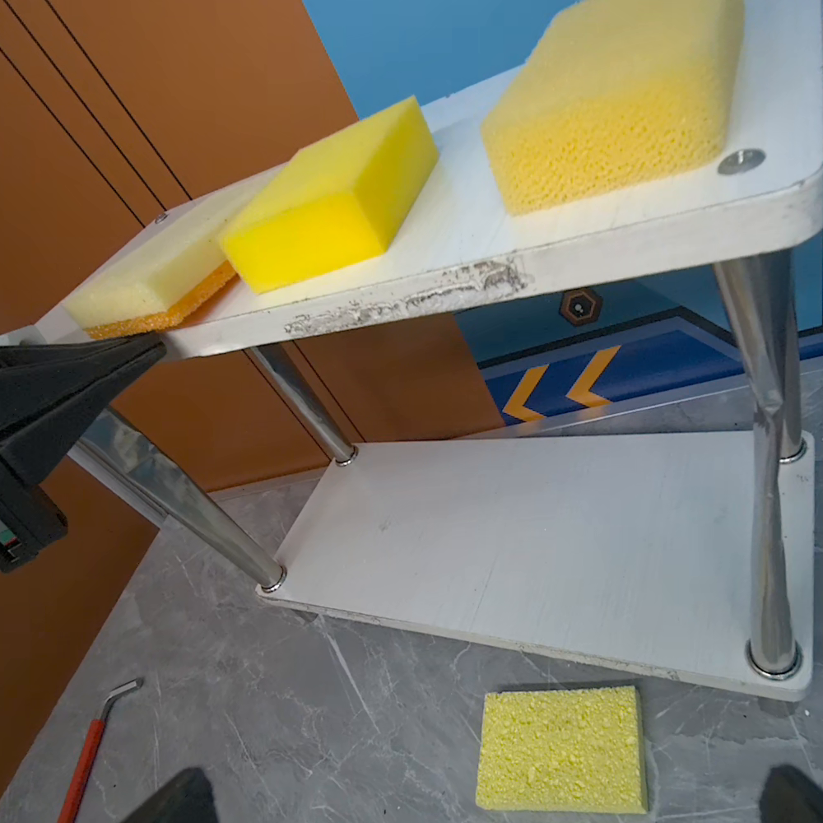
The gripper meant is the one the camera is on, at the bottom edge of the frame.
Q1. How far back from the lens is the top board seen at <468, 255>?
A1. 18.5 cm

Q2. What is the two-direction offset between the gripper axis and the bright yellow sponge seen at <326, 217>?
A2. 6.4 cm left, 7.8 cm up

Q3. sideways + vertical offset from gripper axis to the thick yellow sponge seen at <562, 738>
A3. 5.4 cm right, 25.7 cm down

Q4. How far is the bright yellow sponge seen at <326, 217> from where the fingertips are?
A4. 19.7 cm

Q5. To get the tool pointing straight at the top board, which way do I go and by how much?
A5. 0.8 cm left, 6.9 cm up

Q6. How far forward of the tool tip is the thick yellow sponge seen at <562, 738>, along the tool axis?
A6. 22.9 cm

